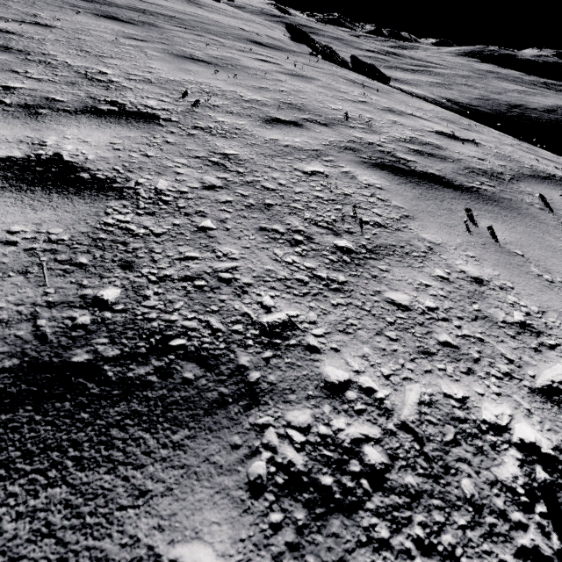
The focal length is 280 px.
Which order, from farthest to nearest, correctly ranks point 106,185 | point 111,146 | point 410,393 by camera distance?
point 111,146, point 106,185, point 410,393

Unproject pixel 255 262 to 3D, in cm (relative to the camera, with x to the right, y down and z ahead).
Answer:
(-10, -7, 111)

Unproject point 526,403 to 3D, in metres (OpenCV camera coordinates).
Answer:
(0.74, 0.37, 0.85)

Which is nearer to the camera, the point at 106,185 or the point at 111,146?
the point at 106,185

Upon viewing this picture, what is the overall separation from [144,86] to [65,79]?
631 mm

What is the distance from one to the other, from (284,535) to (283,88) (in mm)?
4585

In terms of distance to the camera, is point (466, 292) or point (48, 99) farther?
point (48, 99)

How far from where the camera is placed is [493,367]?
0.93m

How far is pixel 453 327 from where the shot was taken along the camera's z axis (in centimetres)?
104

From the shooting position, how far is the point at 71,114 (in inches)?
74.1

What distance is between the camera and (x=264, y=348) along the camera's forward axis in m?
0.83

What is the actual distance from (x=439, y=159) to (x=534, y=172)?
3.85 ft

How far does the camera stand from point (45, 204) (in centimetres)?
114

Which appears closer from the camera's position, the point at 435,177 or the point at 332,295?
the point at 332,295

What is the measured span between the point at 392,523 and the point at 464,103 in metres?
85.6

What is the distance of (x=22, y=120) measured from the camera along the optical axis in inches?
66.1

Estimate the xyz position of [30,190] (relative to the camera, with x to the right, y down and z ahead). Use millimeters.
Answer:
(-1061, -381, 1189)

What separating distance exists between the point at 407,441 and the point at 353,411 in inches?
5.7

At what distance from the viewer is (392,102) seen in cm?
564

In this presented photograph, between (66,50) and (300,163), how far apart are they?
11.3 feet

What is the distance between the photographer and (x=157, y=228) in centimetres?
115

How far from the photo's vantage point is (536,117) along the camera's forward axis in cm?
6406

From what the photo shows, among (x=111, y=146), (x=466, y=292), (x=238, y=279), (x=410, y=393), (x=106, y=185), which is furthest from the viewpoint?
(x=111, y=146)
